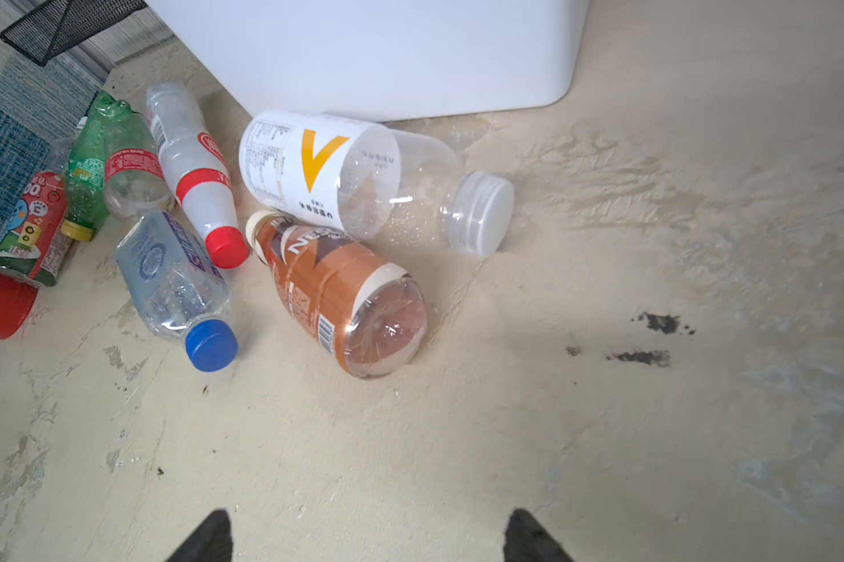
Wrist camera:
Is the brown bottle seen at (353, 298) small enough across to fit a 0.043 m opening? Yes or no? No.
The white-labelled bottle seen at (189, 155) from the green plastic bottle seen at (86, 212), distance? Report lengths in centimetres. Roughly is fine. About 22 cm.
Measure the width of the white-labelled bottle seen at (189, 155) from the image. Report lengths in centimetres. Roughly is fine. About 5 cm.
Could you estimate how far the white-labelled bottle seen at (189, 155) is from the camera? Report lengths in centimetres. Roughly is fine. About 34 cm.
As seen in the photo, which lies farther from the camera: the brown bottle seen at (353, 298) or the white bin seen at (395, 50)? The white bin.
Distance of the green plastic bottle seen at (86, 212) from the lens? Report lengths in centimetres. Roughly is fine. About 46 cm.
